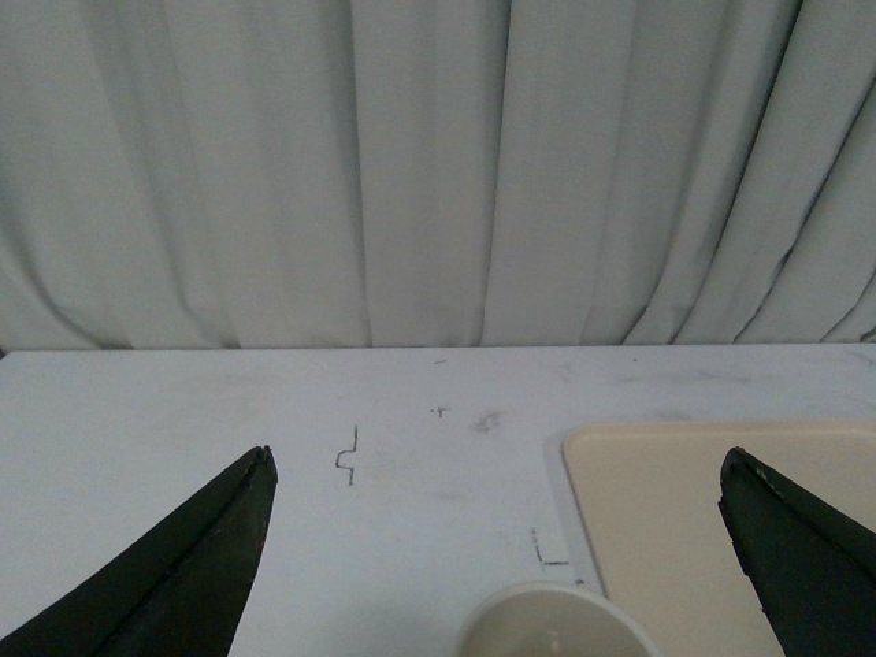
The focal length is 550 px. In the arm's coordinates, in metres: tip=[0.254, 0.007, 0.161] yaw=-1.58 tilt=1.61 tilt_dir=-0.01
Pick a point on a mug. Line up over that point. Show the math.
Mug: pixel (553, 624)
Going straight down, the gripper lands: below the image
Gap right in the image ≈ 0.053 m
Gap up in the image ≈ 0.091 m
Image right, in the arm's axes = (cos(yaw), sin(yaw)) = (cos(-1.58), sin(-1.58)) = (-0.009, -1.000)
Image up, in the arm's axes = (-sin(yaw), cos(yaw)) = (1.000, -0.009)
Move = gap right * image right + gap up * image up = 0.053 * (-0.009, -1.000) + 0.091 * (1.000, -0.009) = (0.091, -0.054) m
Target = tip + move = (0.254, 0.007) + (0.091, -0.054) = (0.345, -0.047) m
Distance to move = sqrt(0.091^2 + (-0.054)^2) = 0.106 m
Lined up before the move (within 0.02 m)? 0.106 >= 0.02, so no
